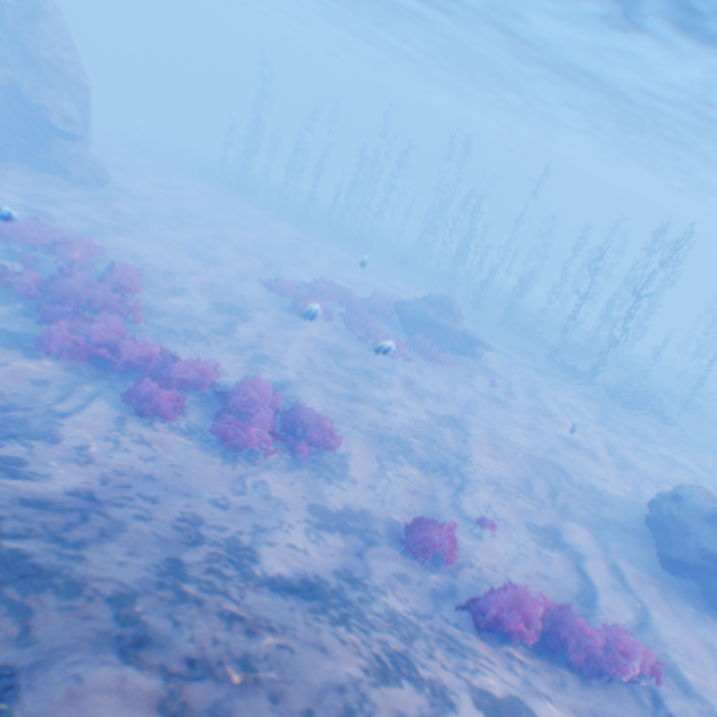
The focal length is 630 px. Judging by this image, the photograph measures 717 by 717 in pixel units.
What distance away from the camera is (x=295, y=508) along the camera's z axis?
10939mm

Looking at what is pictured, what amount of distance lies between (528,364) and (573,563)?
1702 centimetres

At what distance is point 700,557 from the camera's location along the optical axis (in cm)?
1307

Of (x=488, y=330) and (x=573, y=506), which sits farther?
(x=488, y=330)

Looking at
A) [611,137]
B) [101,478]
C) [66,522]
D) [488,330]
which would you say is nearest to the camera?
[66,522]

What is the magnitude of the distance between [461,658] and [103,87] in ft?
276

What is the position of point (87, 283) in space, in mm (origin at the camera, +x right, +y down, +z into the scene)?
(-6438, -1661, 16303)

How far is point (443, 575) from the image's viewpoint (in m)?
10.5

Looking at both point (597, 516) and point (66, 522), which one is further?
point (597, 516)

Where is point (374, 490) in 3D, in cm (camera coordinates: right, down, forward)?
(36, 276, 1265)

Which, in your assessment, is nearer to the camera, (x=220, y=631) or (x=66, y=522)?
(x=220, y=631)

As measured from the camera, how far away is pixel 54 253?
18616mm

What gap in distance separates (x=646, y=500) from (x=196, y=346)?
1249 cm

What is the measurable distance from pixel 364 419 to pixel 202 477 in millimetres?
5788

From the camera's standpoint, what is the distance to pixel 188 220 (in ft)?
98.9

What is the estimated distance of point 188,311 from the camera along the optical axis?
18795 millimetres

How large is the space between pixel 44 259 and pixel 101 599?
15145mm

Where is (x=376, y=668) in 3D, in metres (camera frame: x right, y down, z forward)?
(0.19, 3.15, 6.04)

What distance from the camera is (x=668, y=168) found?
47.9m

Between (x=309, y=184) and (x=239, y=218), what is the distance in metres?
34.1

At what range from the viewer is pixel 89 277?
16884 millimetres

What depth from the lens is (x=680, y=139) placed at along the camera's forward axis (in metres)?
36.1

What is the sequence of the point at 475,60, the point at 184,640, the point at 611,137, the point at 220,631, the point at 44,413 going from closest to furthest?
1. the point at 184,640
2. the point at 220,631
3. the point at 44,413
4. the point at 475,60
5. the point at 611,137
